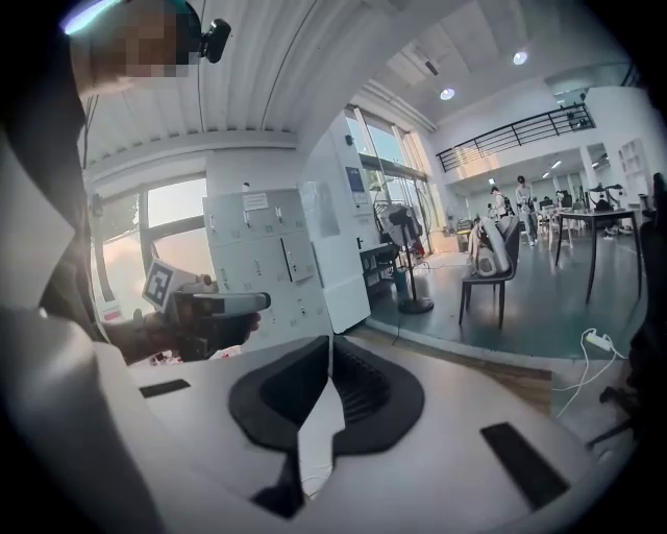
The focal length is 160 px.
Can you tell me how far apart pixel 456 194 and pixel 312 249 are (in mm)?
6014

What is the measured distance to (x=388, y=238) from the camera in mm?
2713

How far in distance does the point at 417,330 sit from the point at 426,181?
5.36 m

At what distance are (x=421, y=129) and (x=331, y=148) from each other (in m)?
4.99

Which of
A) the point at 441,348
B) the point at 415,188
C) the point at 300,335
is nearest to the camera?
the point at 441,348

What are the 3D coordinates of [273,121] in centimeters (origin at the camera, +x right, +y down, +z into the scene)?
(-76.8, -177.7, 155.0)

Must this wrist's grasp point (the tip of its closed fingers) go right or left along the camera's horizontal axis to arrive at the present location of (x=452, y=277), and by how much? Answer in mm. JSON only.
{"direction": "right", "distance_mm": 1900}

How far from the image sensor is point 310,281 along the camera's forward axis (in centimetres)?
152.5

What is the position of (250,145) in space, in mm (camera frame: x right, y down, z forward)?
(-1056, -1462, 1603)

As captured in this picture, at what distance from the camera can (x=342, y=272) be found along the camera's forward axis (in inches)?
65.67

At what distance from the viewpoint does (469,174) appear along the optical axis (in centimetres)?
400.8

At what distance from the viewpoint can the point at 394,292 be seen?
234.0 cm

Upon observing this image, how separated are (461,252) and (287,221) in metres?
4.33

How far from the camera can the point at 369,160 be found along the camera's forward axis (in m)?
3.17

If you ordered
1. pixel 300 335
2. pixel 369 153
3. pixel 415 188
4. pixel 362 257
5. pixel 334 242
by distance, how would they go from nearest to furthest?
pixel 300 335, pixel 334 242, pixel 362 257, pixel 369 153, pixel 415 188

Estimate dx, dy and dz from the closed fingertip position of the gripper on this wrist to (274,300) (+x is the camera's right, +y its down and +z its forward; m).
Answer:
(-0.522, 0.313, 1.233)

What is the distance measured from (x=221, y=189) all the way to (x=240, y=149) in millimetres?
621

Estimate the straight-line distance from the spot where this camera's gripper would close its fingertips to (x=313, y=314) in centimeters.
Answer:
150.5

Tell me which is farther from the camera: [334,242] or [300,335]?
[334,242]

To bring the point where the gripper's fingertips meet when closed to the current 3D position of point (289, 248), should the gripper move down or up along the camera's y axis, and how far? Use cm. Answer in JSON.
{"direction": "up", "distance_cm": 16.1}

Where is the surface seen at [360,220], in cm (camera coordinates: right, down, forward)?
(43.3, -64.6, 249.8)

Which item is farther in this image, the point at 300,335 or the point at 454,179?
the point at 454,179

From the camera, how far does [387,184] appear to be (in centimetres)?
344.0

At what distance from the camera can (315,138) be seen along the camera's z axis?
5.926 ft

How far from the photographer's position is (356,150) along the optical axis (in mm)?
2619

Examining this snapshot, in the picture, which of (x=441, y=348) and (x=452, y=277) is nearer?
(x=441, y=348)

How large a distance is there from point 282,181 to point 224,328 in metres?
2.08
